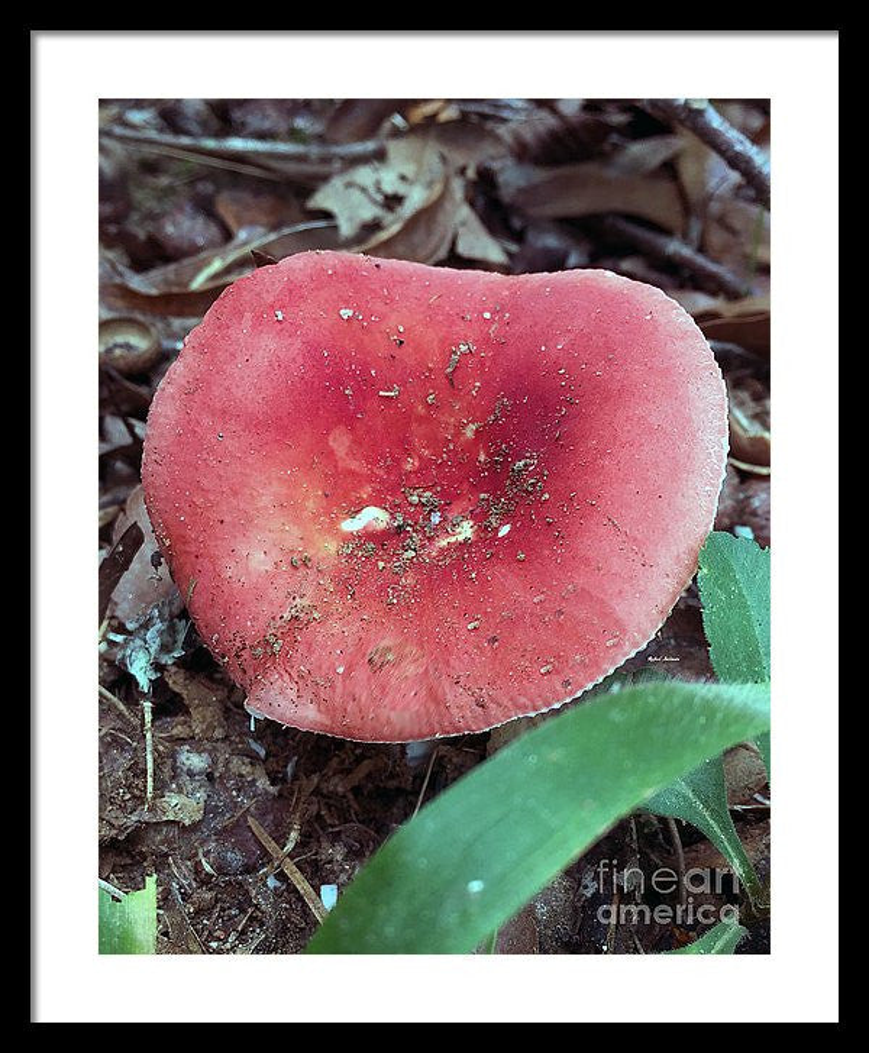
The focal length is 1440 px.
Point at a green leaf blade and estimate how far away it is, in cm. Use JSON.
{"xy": [533, 814], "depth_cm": 17.7}
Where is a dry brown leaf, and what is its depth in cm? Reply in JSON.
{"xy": [202, 273], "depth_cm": 24.9}
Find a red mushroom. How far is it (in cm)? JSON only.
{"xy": [433, 487], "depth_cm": 20.5}
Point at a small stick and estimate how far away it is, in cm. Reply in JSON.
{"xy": [254, 147], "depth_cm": 25.2}
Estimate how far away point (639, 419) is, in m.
0.20
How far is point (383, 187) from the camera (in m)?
0.26
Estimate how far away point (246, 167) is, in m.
0.25
